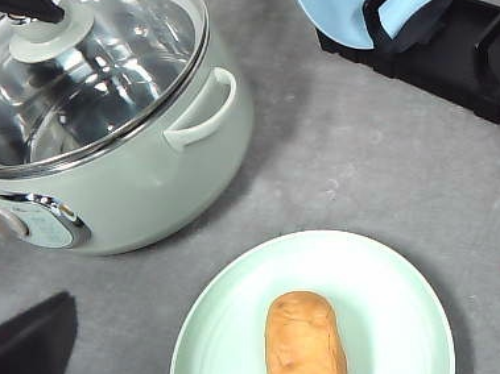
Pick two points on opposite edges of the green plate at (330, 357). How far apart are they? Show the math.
Actual size ≈ 19.9 cm
Endpoints: (173, 357), (454, 357)
Size in the image = 454 - 173 = 281 px
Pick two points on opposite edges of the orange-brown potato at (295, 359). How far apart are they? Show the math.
Actual size ≈ 5.1 cm
Endpoints: (267, 365), (343, 350)
Size in the image = √((343 - 267)² + (365 - 350)²) = 77 px
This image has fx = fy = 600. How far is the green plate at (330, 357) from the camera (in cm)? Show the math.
Distance from the camera = focal length × actual size / size in the image = 600 × 19.9 / 281 = 42.5 cm
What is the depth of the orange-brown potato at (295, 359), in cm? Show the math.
Distance from the camera = focal length × actual size / size in the image = 600 × 5.1 / 77 = 39.7 cm
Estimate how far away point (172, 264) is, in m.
0.519
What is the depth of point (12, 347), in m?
0.089
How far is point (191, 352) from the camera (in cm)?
44.4
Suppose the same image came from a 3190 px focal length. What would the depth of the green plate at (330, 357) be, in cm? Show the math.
Distance from the camera = focal length × actual size / size in the image = 3190 × 19.9 / 281 = 225.9 cm
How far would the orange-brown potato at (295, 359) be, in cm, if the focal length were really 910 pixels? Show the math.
Distance from the camera = focal length × actual size / size in the image = 910 × 5.1 / 77 = 60.3 cm
